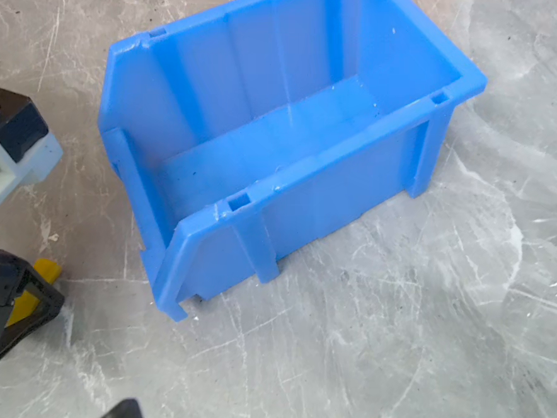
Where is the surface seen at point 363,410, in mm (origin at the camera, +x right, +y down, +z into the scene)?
(58, 123, 282)

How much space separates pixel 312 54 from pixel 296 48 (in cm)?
1.9

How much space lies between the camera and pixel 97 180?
39.6 cm

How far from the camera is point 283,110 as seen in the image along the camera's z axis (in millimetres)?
404

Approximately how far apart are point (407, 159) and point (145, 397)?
233mm

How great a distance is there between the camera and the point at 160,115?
0.357m

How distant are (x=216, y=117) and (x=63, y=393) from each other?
8.49 inches

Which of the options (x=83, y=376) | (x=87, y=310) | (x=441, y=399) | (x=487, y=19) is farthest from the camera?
(x=487, y=19)

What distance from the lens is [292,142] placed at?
1.266 feet

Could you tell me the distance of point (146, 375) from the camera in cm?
31.7

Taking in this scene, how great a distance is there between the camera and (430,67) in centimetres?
28.5

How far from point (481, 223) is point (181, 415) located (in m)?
0.252

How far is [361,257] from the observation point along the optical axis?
32.7cm

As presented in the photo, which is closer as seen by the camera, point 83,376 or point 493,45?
point 83,376

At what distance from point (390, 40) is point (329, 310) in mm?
201

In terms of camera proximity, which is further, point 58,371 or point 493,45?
point 493,45

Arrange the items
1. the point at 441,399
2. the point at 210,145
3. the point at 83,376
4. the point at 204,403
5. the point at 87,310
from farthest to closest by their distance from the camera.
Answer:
the point at 210,145 > the point at 87,310 > the point at 83,376 > the point at 204,403 > the point at 441,399

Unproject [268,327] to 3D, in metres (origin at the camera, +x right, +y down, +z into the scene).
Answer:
(-0.004, 0.078, 0.316)

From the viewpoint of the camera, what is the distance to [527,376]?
271 millimetres

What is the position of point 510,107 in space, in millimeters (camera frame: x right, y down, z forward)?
(223, -91, 368)

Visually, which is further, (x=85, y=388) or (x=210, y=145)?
(x=210, y=145)

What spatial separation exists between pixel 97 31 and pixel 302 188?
348 mm

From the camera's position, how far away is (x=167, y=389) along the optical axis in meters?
0.311
